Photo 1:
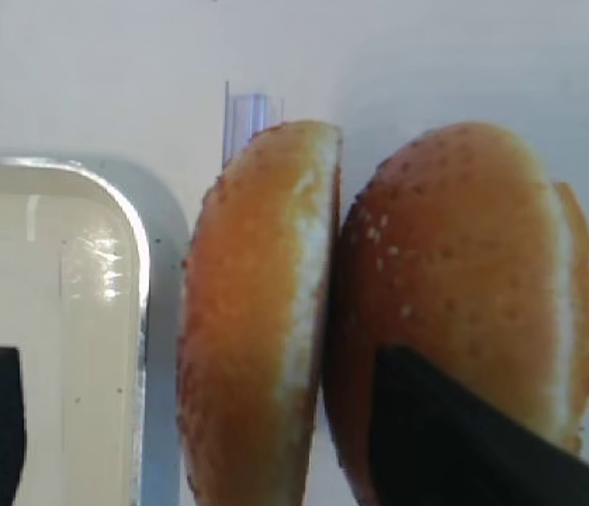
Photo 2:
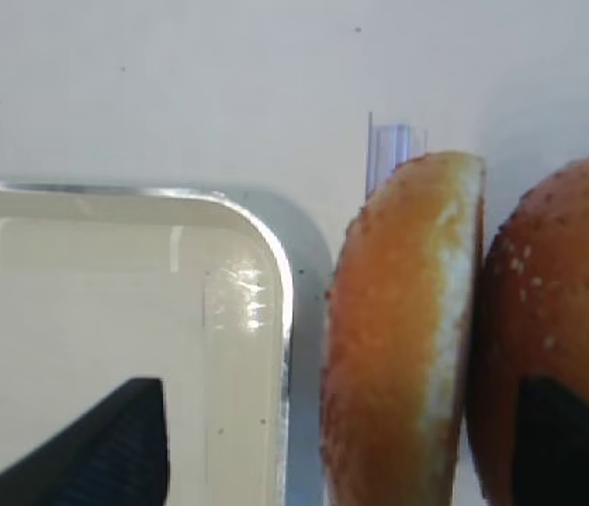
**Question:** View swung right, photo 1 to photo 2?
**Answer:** no

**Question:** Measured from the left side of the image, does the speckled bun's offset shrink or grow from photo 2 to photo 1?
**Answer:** shrink

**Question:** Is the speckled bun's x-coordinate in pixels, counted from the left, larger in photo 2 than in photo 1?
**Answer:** yes

